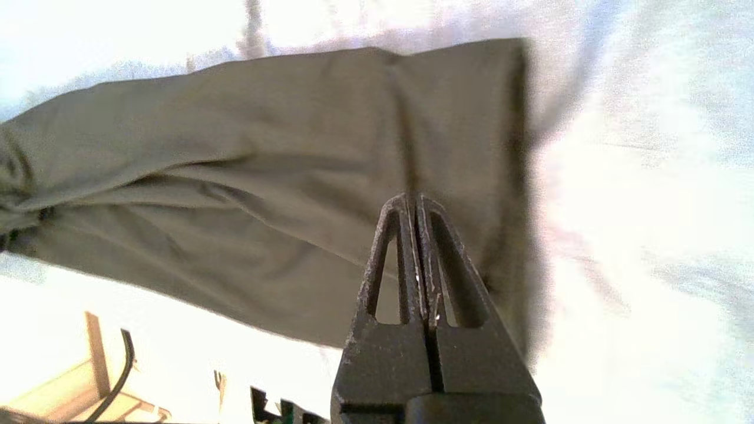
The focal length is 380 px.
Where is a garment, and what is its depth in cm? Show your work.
Position in the image: (208, 178)
Edges: (261, 59), (265, 329)
Size in pixels = sqrt((265 - 261)^2 + (329 - 59)^2) = 270 px
Real size ≈ 20.6 cm
Depth = focal length * real size / size in pixels = 380 * 20.6 / 270 = 29.0 cm
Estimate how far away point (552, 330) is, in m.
0.232
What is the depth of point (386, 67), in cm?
22.3
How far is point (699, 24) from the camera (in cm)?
16.7
